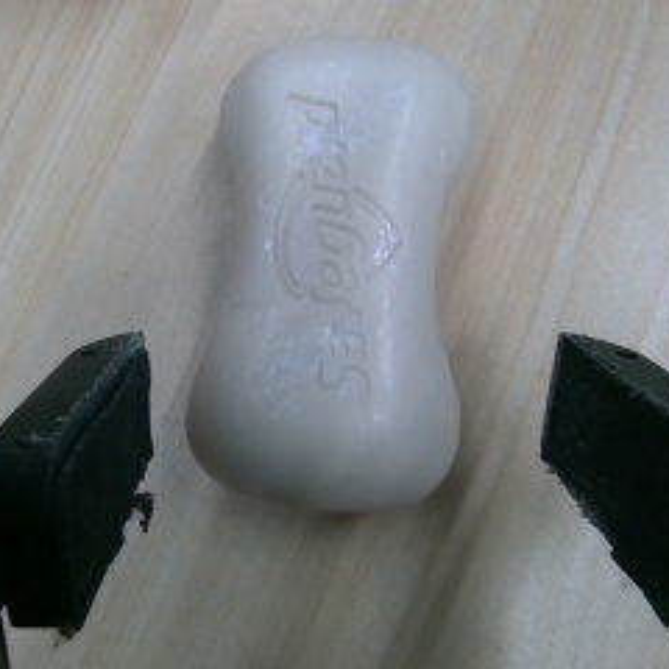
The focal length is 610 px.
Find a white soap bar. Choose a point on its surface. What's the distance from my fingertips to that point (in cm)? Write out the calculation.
Where the fingertips would meet: at (347, 375), depth ≈ 11.4 cm
White soap bar: at (321, 402), depth ≈ 10.2 cm
Ahead = object depth - fingertip depth = 10.2 - 11.4 = -1.2 cm
Right of the fingertips ≈ -0.5 cm
Down from the fingertips ≈ 0.4 cm
Distance = √(ahead² + right² + down²) = √((-1.2)² + (-0.5)² + 0.4²) = 1.4 cm
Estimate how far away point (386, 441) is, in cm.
10.2
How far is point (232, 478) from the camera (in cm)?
11.0
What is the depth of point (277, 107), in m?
0.113
